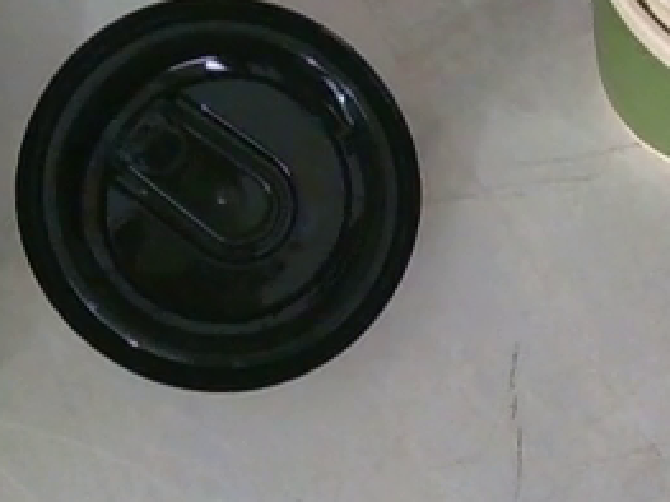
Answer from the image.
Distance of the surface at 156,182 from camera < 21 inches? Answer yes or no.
Yes.
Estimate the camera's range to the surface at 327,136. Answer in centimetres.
About 25.5 centimetres.
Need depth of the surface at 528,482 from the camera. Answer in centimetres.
About 26.8 centimetres.
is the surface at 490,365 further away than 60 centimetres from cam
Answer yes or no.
No.
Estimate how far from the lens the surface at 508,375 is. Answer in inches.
About 10.7 inches.
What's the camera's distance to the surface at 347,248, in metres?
About 0.252 metres.
